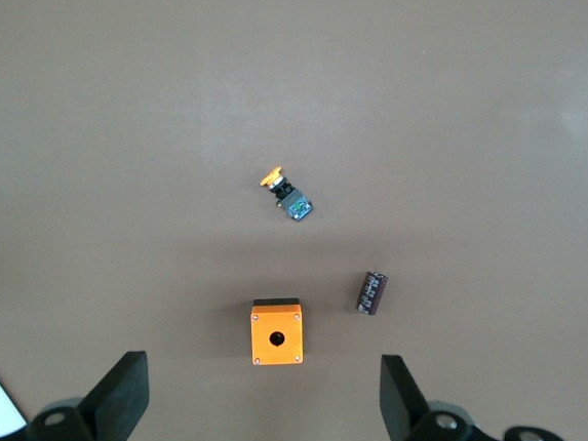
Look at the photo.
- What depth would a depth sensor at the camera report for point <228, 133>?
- 58.3 centimetres
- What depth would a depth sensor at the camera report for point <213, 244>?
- 60.4 centimetres
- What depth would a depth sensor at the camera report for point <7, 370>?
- 61.5 centimetres
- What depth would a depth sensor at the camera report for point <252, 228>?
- 60.3 centimetres
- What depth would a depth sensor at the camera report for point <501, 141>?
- 60.1 centimetres
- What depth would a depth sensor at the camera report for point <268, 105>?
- 58.0 centimetres
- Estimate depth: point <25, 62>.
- 55.7 centimetres
